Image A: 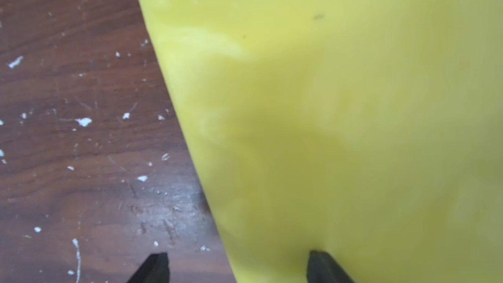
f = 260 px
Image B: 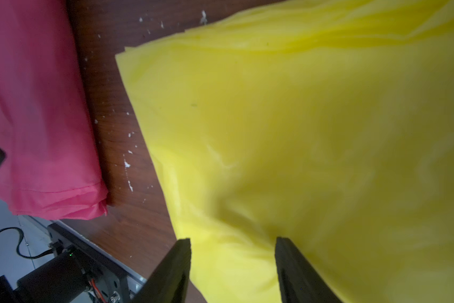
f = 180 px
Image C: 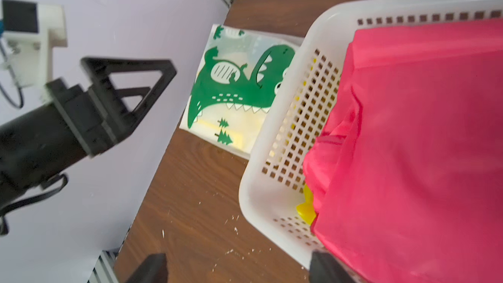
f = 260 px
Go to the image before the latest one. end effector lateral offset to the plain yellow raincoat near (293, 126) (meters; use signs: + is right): +0.030
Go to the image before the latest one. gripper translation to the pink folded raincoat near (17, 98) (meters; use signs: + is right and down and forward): (-0.187, -0.053, +0.096)
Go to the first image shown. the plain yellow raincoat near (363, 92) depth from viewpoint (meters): 0.085
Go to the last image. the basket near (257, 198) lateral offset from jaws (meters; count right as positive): +0.035
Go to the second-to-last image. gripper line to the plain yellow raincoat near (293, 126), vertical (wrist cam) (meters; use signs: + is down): -0.057
